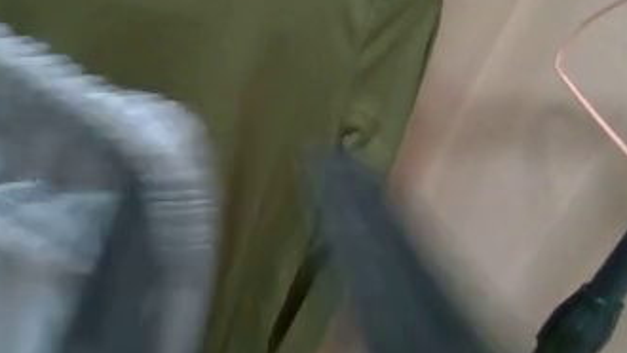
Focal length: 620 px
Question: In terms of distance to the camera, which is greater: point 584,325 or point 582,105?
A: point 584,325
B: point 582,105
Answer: B: point 582,105

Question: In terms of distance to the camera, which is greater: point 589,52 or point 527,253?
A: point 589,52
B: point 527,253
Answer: B: point 527,253

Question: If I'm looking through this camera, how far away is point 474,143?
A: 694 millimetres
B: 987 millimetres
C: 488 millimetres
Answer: A: 694 millimetres

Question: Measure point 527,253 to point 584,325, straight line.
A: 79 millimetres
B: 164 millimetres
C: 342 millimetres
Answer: C: 342 millimetres

